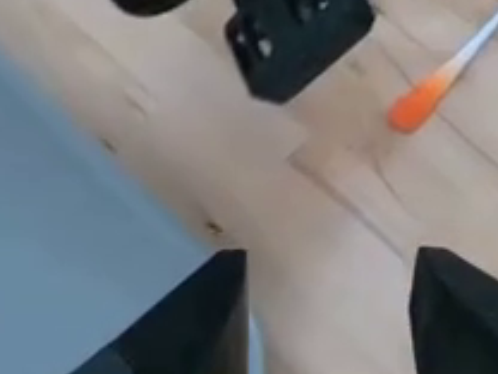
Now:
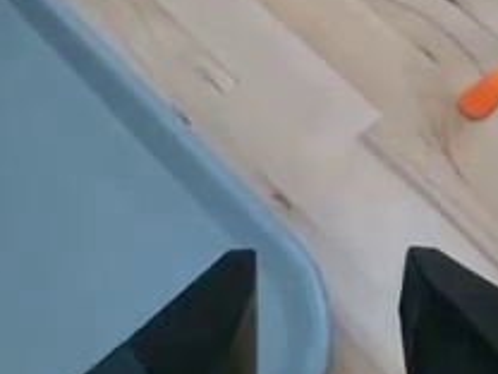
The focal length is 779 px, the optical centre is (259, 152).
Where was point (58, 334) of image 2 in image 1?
out of view
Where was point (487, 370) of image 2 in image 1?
on the gripper
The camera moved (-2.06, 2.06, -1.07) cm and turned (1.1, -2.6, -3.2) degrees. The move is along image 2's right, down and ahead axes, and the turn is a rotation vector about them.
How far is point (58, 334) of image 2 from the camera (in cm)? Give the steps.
In image 1: out of view, so can't triangulate
Estimated depth ≈ 39.3 cm
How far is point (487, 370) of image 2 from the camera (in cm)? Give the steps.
In image 1: it moves with the camera, so can't triangulate
Estimated depth ≈ 7.4 cm
